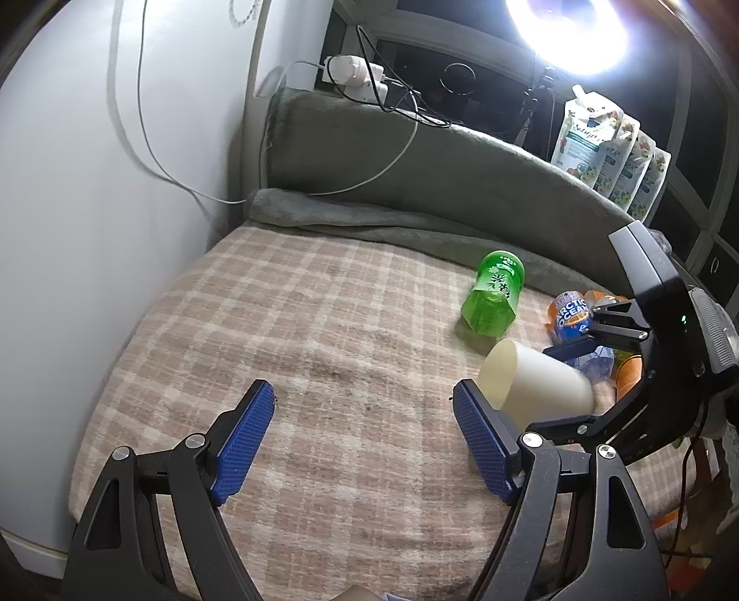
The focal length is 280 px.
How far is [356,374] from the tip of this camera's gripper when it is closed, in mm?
103

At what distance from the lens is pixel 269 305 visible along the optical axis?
27.4 centimetres

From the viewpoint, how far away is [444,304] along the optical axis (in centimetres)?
33.4

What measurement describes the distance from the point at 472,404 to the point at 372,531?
0.395ft

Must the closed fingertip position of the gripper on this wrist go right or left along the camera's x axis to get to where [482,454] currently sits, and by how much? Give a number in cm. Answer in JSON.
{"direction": "right", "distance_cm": 3.9}

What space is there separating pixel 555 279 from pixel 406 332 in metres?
0.312

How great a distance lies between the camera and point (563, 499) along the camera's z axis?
16.0cm

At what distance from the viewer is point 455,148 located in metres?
0.347

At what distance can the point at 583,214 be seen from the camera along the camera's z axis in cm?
35.5

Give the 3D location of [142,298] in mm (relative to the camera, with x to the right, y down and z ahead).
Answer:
(-262, -10, 262)

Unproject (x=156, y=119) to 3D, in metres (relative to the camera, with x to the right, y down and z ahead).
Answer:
(-0.220, -0.200, 0.189)

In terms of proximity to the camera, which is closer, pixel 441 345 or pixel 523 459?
pixel 523 459

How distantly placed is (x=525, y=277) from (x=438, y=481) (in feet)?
1.179

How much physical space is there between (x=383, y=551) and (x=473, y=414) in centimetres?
12.4

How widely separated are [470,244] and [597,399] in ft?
0.945

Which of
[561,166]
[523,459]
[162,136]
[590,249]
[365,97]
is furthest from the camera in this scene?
[561,166]

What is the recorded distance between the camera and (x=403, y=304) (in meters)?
0.316

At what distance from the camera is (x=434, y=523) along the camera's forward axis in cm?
14.8

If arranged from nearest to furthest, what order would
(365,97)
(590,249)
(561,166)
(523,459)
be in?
(523,459), (365,97), (590,249), (561,166)

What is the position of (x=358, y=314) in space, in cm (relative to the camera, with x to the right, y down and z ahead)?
(-0.5, 0.6, 28.8)

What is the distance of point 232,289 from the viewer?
0.281 m

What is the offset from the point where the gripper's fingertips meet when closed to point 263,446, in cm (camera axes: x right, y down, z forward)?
(-6.9, 6.0, 3.9)

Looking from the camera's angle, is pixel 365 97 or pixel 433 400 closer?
pixel 433 400

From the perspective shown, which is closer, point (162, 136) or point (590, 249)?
point (162, 136)

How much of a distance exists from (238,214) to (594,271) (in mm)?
675

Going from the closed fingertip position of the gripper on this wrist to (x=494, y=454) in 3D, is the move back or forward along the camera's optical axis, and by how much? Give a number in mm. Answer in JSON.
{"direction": "back", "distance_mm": 59}

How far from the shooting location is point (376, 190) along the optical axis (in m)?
0.408
